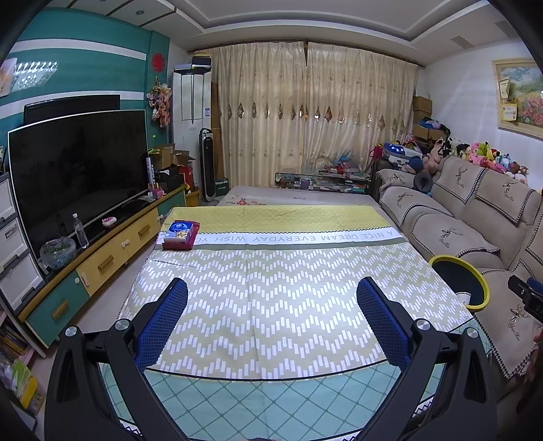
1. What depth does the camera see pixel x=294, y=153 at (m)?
2.90 m.
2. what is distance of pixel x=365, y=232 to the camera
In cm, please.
50 cm.
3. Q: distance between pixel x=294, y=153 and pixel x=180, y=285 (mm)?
3021 mm.
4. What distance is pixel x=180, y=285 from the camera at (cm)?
10 cm.
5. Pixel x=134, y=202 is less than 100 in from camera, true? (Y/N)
Y.
